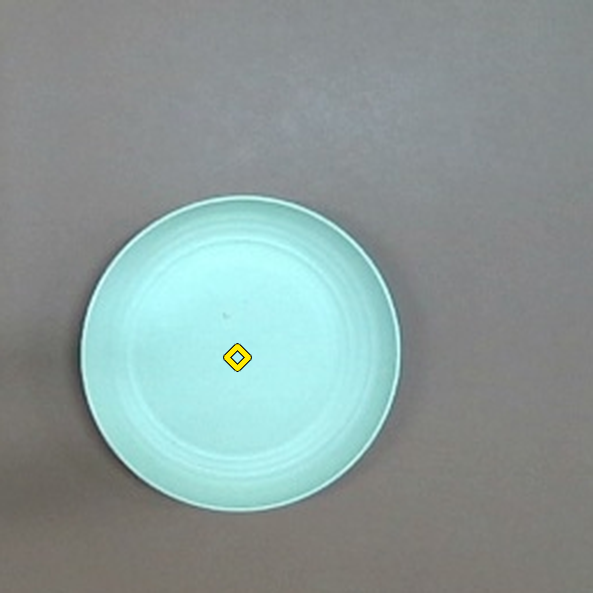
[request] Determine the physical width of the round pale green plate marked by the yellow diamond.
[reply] Probably around 226 millimetres.
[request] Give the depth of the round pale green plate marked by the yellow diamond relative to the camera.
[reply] Estimated at 639 millimetres.
